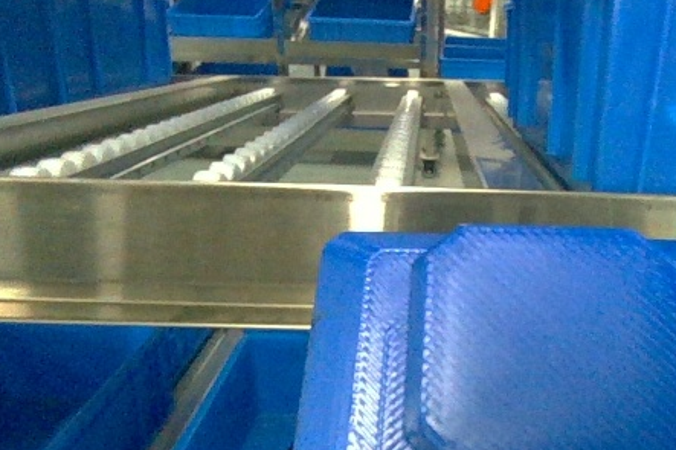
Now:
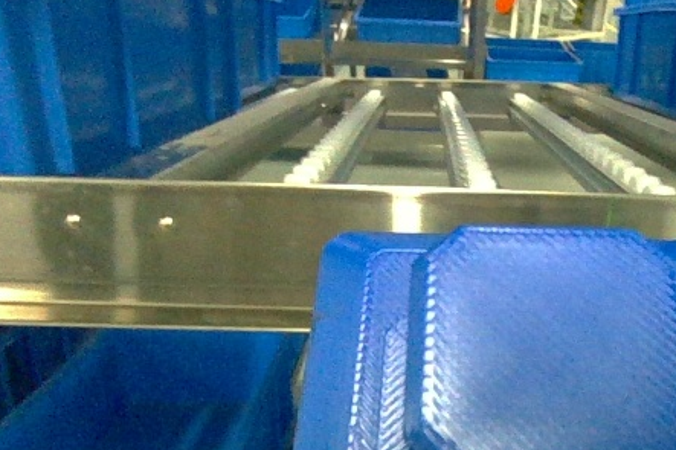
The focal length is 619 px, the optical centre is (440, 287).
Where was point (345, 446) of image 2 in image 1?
moved
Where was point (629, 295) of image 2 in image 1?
moved
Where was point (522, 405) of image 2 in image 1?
moved
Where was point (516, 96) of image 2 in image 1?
[409, 94]
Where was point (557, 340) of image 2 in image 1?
moved
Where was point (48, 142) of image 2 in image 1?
out of view
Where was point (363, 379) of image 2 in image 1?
moved
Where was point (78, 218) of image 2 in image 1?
out of view
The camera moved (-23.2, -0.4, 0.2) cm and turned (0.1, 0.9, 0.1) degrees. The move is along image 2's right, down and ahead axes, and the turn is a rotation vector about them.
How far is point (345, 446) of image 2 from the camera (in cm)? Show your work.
Same point in image 1: it moved, so can't triangulate
Depth by eye ≈ 6.2 cm
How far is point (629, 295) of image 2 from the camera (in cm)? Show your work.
Same point in image 1: it moved, so can't triangulate
Depth by eye ≈ 6.5 cm
